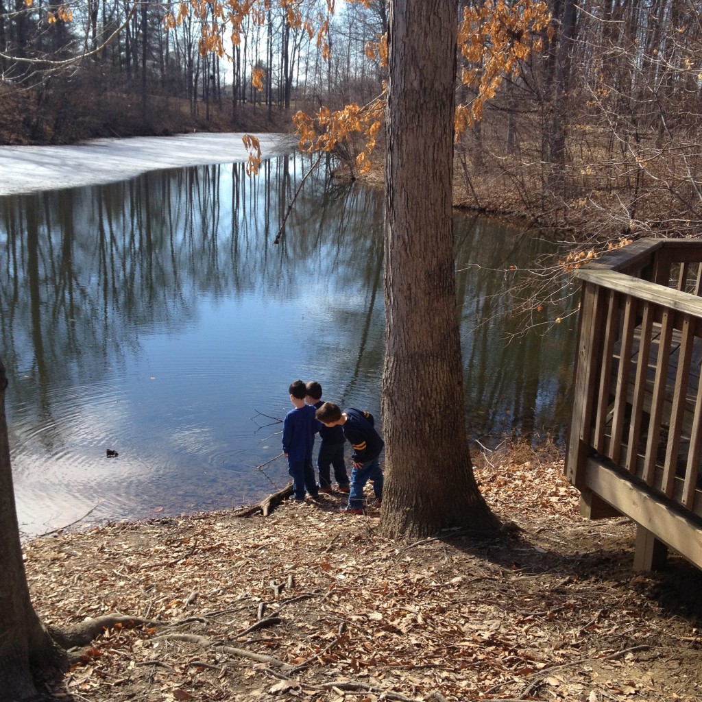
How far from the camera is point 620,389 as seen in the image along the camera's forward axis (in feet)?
12.8

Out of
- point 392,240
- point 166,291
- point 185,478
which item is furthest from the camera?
point 166,291

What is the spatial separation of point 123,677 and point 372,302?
13903 millimetres

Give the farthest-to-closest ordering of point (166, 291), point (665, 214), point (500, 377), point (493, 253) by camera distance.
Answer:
1. point (493, 253)
2. point (166, 291)
3. point (500, 377)
4. point (665, 214)

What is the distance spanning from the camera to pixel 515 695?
11.0ft

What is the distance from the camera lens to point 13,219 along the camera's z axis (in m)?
23.2

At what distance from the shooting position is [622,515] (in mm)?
4395

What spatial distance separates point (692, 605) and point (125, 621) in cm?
301

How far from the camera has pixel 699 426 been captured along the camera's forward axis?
3.41 meters

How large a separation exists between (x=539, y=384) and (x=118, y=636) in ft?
31.4

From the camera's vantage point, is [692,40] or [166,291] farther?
[166,291]

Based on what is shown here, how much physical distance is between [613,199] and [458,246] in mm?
10451

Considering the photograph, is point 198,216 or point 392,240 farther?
point 198,216

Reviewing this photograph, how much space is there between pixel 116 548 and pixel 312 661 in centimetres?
315

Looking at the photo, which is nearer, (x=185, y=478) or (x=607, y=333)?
(x=607, y=333)

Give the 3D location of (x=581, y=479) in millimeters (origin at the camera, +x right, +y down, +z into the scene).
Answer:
(1308, 731, 4348)

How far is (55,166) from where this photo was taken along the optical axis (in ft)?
118

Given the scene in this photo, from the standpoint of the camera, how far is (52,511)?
25.7 ft

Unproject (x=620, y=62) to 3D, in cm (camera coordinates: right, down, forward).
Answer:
(433, -464, 1231)

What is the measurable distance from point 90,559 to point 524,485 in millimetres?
4166

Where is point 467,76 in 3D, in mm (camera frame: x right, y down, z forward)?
(1044, -2466, 6867)

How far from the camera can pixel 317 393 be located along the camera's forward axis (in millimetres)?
7691

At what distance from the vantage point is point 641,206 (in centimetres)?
1144
